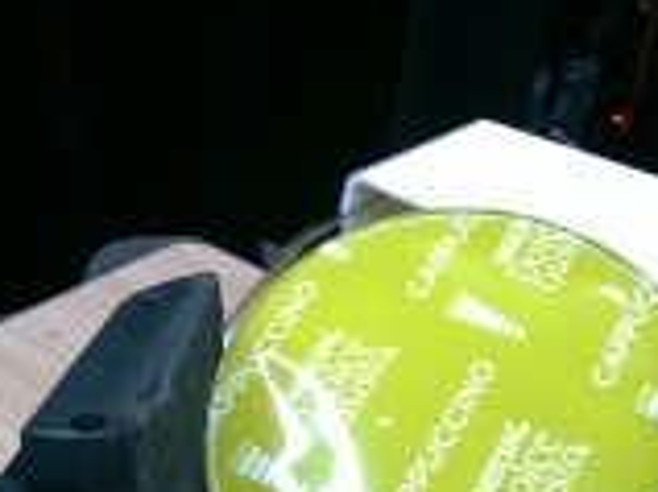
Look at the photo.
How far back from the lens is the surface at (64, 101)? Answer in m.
1.39 m
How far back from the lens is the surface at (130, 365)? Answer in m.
0.08 m
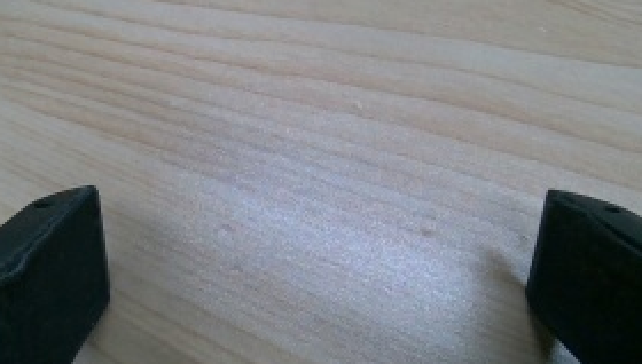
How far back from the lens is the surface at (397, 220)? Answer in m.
0.11 m
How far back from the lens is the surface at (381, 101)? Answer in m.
0.13 m
